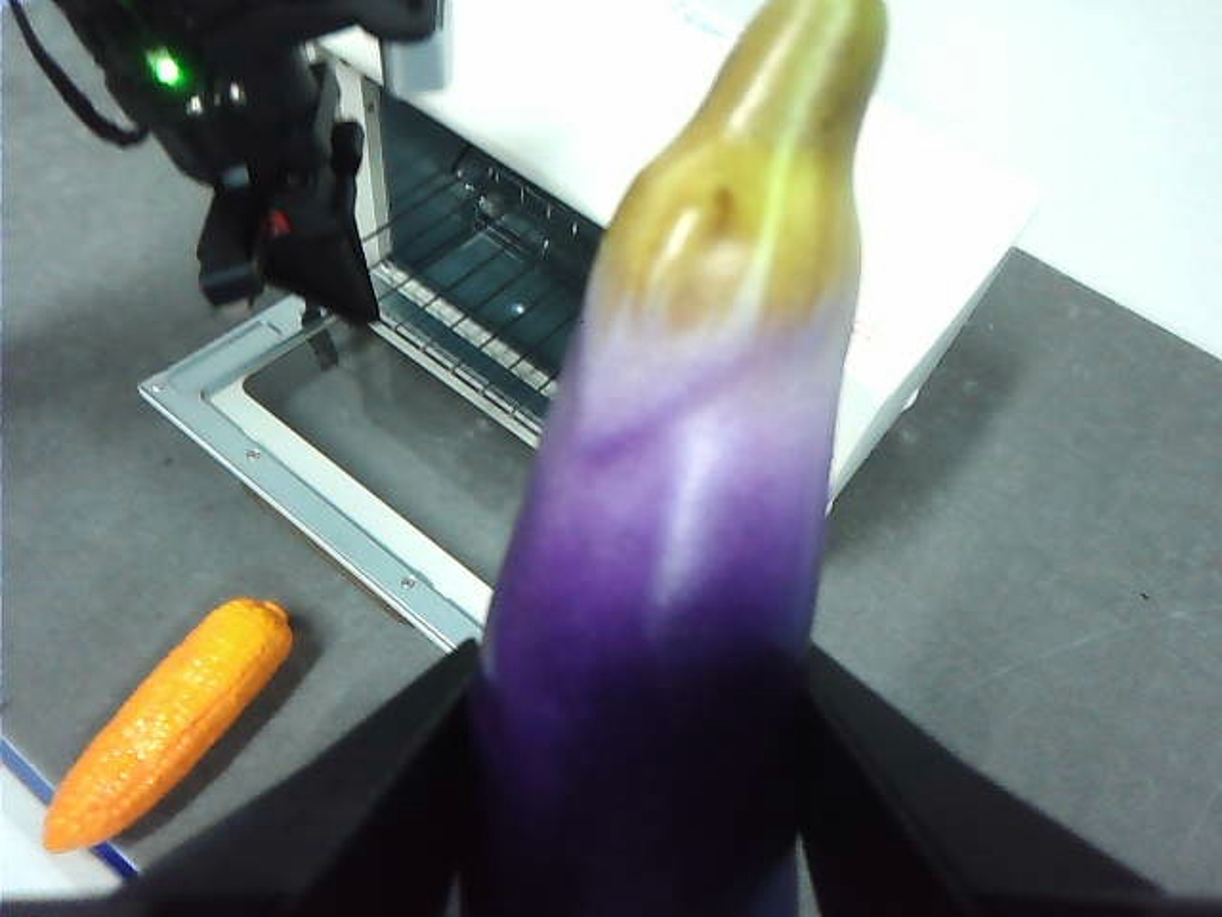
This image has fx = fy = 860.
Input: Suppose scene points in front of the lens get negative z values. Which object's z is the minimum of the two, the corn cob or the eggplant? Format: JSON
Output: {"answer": "the corn cob"}
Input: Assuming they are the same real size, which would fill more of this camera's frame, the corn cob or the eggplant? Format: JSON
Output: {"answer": "the eggplant"}
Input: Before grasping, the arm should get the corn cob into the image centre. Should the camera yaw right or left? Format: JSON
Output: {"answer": "left"}
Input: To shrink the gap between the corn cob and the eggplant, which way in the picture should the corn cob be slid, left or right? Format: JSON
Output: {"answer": "right"}
